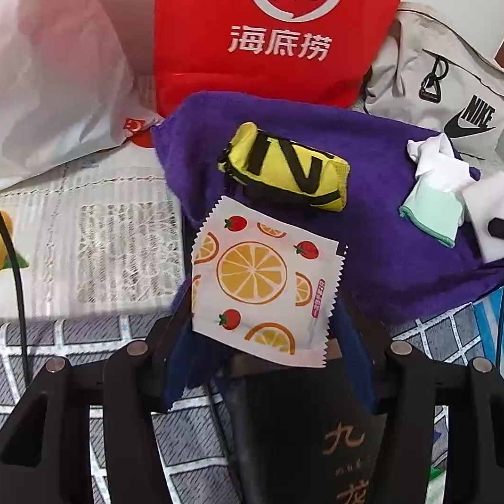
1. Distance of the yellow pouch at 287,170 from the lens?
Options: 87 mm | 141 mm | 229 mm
229 mm
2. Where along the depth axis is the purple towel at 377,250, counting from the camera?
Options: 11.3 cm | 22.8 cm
22.8 cm
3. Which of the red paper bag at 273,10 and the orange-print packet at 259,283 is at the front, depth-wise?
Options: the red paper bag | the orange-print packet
the orange-print packet
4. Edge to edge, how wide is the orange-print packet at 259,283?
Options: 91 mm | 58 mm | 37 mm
58 mm
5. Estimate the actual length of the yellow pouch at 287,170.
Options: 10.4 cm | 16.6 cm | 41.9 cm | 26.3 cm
10.4 cm
